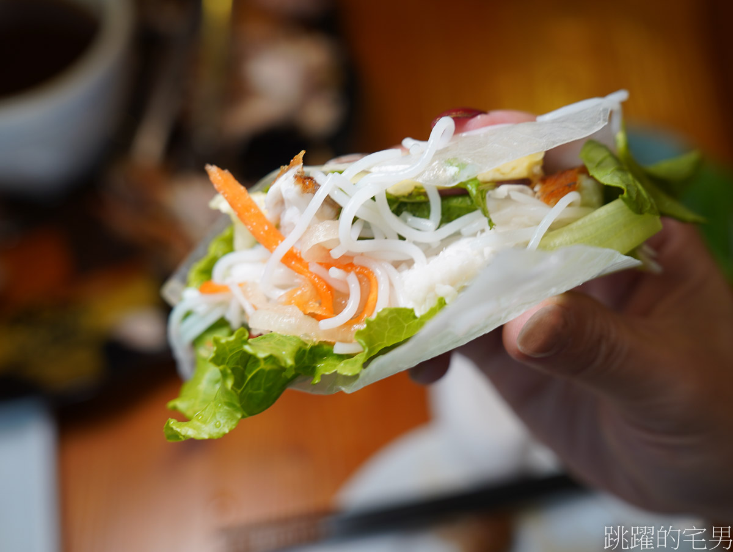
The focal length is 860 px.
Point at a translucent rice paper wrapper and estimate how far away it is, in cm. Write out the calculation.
Position in the image: (484, 307)
Endpoints: (308, 392), (616, 251)
Span in the image = √((616 − 308)² + (392 − 251)²) = 339 px
Physical span ≈ 8.5 cm
Distance from the camera = focal length × physical span / span in the image = 860 × 8.5 / 339 = 21.6 cm
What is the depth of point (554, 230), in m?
0.24
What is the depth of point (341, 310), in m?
0.24
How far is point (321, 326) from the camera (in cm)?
23.4
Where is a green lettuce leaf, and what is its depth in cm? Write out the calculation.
Position in the image: (274, 371)
Endpoints: (166, 422), (443, 305)
Span in the image = √((443 − 166)² + (422 − 305)²) = 301 px
Physical span ≈ 8.1 cm
Distance from the camera = focal length × physical span / span in the image = 860 × 8.1 / 301 = 23.1 cm
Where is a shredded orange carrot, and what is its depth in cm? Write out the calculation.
Position in the image: (266, 231)
Endpoints: (207, 165), (332, 313)
Span in the image = √((332 − 207)² + (313 − 165)²) = 194 px
Physical span ≈ 5.4 cm
Distance from the camera = focal length × physical span / span in the image = 860 × 5.4 / 194 = 23.9 cm
